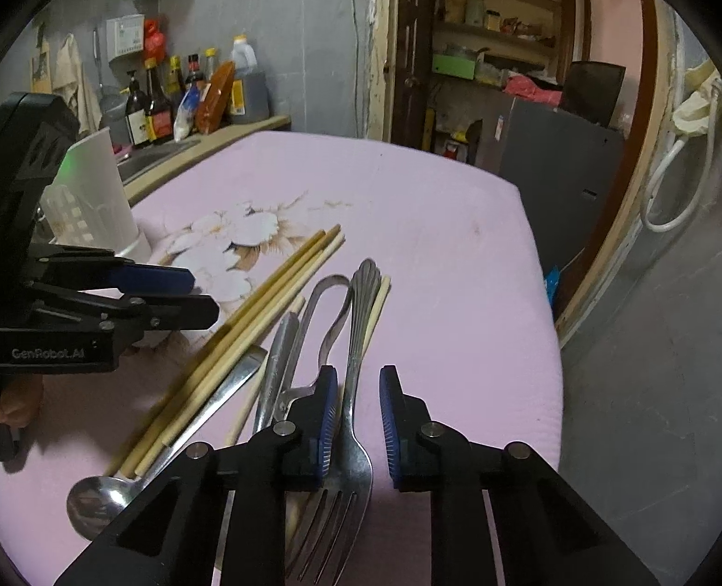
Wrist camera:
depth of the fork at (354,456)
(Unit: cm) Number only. 10.7
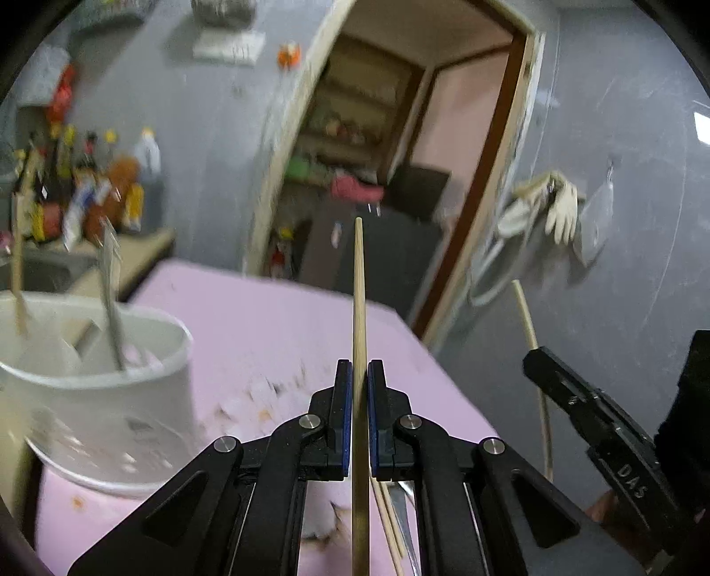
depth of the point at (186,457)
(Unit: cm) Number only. 13.4
